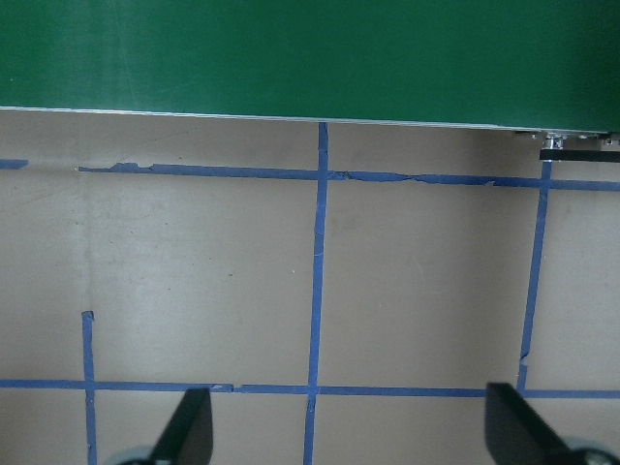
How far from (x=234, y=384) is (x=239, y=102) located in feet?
1.014

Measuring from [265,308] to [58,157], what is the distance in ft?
0.879

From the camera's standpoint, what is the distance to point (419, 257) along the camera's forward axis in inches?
19.36

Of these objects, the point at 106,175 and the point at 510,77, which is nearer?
the point at 510,77

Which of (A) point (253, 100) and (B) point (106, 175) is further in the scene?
(B) point (106, 175)

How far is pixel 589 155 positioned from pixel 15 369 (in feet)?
2.105

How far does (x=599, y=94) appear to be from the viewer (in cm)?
40.2

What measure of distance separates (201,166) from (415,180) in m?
0.226

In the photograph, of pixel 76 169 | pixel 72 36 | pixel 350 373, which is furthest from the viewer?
pixel 350 373

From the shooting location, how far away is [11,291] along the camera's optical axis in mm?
482

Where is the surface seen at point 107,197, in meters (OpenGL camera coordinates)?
(-0.217, 0.036, -0.471)

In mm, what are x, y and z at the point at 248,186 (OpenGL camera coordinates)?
(-69, 48, -474)

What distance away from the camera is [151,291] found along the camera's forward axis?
0.487m

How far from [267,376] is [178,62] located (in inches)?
13.31

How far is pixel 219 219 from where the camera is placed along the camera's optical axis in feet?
1.569

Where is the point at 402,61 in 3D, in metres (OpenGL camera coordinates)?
(0.078, 0.149, -0.393)

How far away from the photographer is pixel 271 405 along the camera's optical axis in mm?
512

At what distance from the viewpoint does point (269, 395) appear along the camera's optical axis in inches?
20.07

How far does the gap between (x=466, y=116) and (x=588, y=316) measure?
289 millimetres

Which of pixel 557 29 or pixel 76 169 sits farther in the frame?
pixel 76 169

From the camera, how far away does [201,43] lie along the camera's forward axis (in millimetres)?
384

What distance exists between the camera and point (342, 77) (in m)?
0.391

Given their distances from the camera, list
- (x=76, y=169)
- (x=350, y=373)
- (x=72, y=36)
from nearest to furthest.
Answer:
(x=72, y=36), (x=76, y=169), (x=350, y=373)
